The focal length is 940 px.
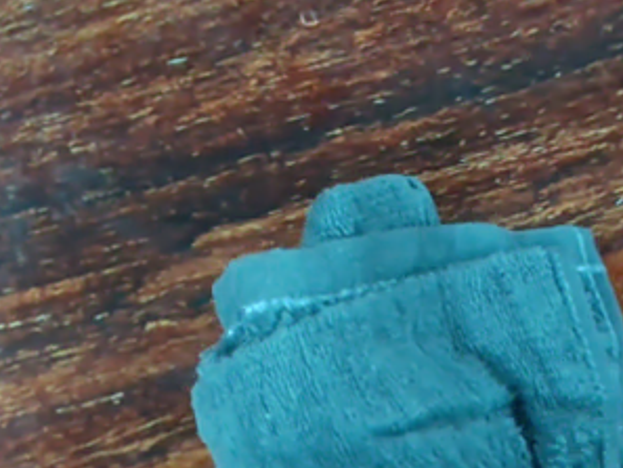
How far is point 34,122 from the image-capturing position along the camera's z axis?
0.299m

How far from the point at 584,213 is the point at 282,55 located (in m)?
0.101

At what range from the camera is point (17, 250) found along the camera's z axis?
0.298 metres

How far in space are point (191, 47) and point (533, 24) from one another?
0.335 ft

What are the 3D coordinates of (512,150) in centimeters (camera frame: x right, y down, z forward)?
(6.0, -2.5, 27.9)

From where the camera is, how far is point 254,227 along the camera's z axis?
28.8cm

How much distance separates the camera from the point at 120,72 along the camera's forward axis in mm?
296

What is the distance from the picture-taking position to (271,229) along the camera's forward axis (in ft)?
0.944

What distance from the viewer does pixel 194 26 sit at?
0.963ft

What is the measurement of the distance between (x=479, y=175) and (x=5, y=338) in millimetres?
152

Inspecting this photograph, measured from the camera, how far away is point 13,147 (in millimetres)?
300

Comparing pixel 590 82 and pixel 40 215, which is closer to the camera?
pixel 590 82

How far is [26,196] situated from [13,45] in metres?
0.045

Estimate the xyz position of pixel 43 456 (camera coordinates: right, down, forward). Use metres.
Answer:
(-0.081, 0.068, 0.295)

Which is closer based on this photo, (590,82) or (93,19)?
(590,82)

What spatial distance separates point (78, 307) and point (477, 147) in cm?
13.0

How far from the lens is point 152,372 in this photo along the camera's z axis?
0.291 meters

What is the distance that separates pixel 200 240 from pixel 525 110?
10.5cm

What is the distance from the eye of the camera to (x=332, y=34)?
287mm

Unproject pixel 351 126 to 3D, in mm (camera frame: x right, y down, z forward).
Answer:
(12, -32, 285)
